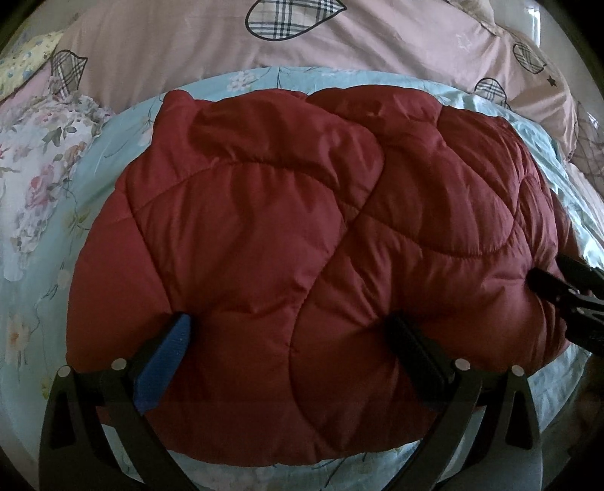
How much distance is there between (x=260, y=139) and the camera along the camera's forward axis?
0.131 m

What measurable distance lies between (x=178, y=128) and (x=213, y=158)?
46mm

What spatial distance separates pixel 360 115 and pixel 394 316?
139 mm

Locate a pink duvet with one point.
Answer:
(339,45)

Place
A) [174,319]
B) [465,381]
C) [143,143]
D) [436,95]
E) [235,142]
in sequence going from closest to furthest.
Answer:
[465,381] < [174,319] < [235,142] < [143,143] < [436,95]

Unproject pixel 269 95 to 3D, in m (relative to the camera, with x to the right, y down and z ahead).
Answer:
(-0.017, -0.116, 0.151)

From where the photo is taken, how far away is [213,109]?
0.151 meters

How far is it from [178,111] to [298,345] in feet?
0.610

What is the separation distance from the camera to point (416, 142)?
0.121m

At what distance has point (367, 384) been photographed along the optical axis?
0.279 ft

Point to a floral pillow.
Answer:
(45, 162)

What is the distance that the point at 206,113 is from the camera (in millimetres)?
149

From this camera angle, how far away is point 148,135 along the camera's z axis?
31.0 centimetres

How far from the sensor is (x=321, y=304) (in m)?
0.102

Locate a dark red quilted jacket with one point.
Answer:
(264,208)

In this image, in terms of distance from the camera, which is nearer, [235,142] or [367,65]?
[235,142]

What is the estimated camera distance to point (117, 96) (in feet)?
1.088

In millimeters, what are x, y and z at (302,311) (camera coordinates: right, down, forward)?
(5, 29, 101)

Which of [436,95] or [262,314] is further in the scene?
[436,95]

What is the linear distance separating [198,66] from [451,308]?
52.6cm
